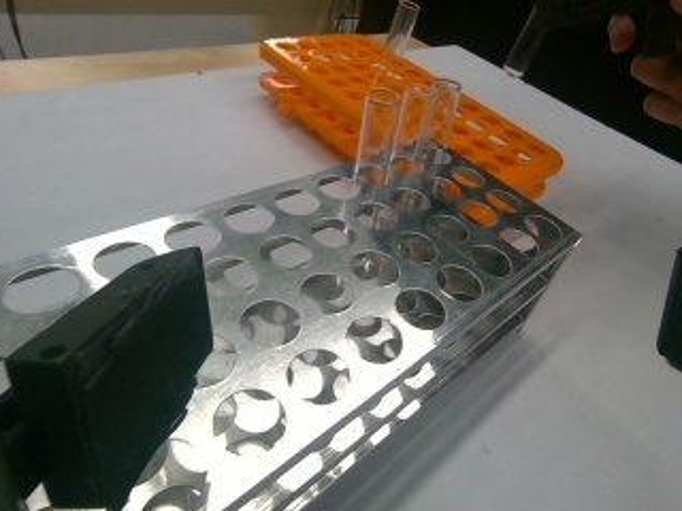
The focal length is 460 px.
How far back from the lens is pixel 365,363?
5.6 inches.

Work out how far pixel 303,111 is from the camera's viewpoint.
14.8 inches.

Work out how far pixel 312,241 is from the camera's viewpoint.
7.0 inches.

Distance of pixel 327,88 relative to pixel 235,133?
3.2 inches.

Distance of pixel 235,133 from the lens?
14.6 inches.

